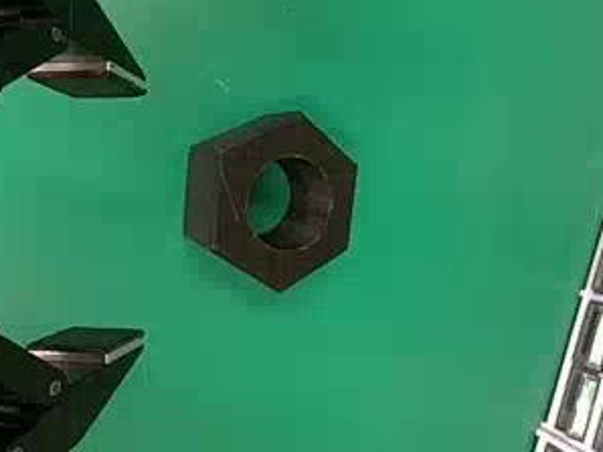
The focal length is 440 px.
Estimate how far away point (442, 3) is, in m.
0.336
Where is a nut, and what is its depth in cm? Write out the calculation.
Position in the image: (280, 254)
Endpoints: (188, 190), (351, 208)
Size in the image = sqrt((351 - 188)^2 + (208 - 190)^2) = 164 px
Physical size: about 9.2 cm
Distance from the camera = focal length * physical size / size in the image = 440 * 9.2 / 164 = 24.7 cm
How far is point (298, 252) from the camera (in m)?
0.242
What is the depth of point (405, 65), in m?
0.325
